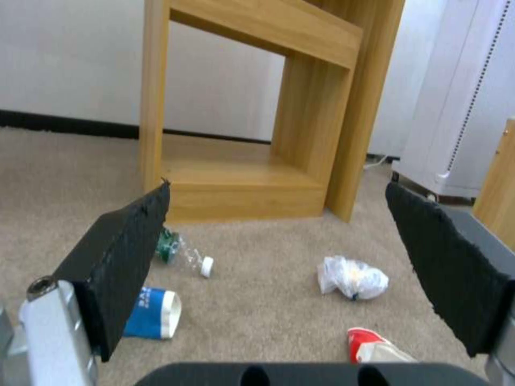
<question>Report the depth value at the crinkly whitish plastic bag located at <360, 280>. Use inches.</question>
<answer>Close to 23.4 in.</answer>
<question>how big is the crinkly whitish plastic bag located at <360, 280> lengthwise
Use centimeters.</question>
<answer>Roughly 16.1 cm.</answer>
